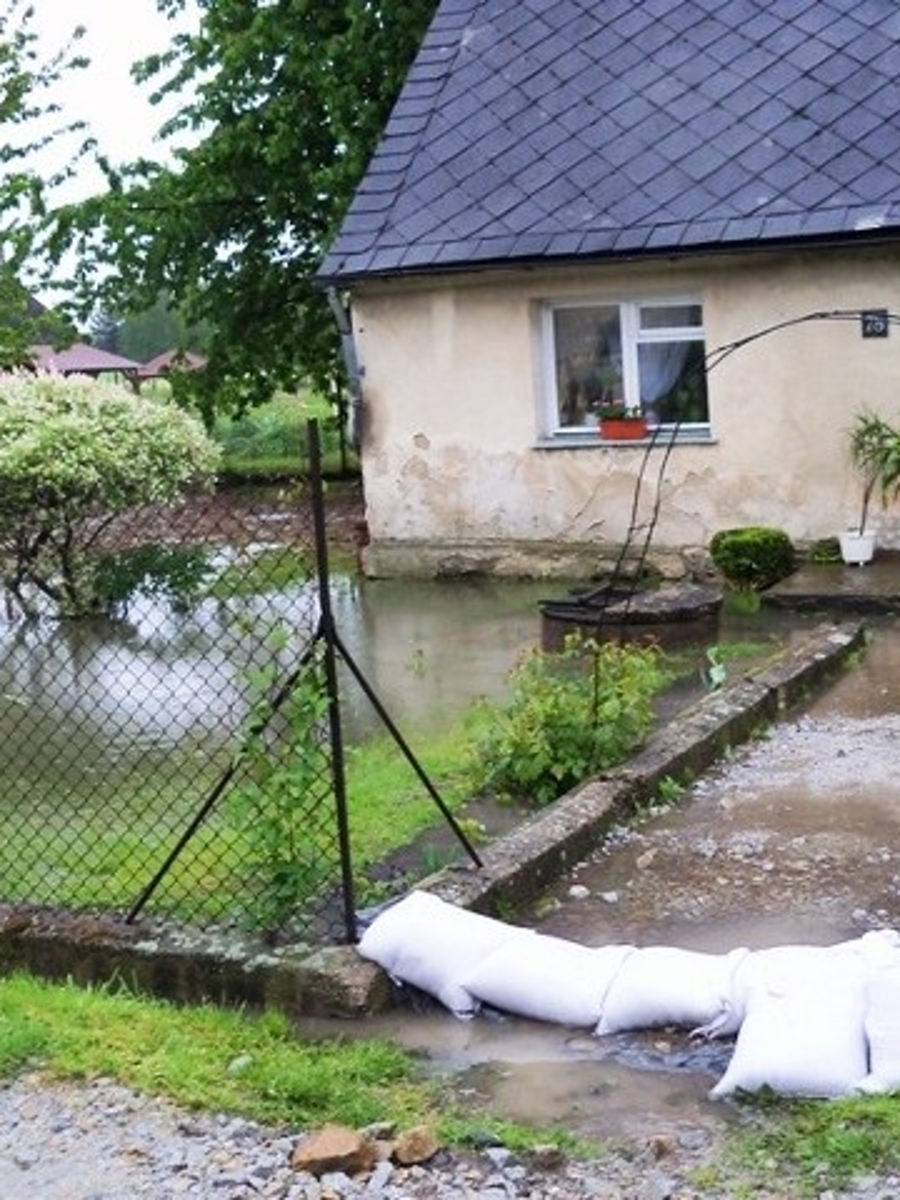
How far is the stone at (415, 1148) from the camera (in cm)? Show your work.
Endpoints: (391, 1145), (441, 1145)
Actual span ~ 12.6 cm
Span in pixels = 441 - 391 = 50 px
Focal length ~ 1630 px
Depth = focal length * actual span / span in pixels = 1630 * 12.6 / 50 = 410.8 cm
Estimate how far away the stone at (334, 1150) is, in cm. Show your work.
Endpoints: (290, 1154), (379, 1155)
Actual span ~ 22.1 cm
Span in pixels = sqrt((379 - 290)**2 + (1155 - 1154)**2) = 89 px
Depth = focal length * actual span / span in pixels = 1630 * 22.1 / 89 = 404.8 cm
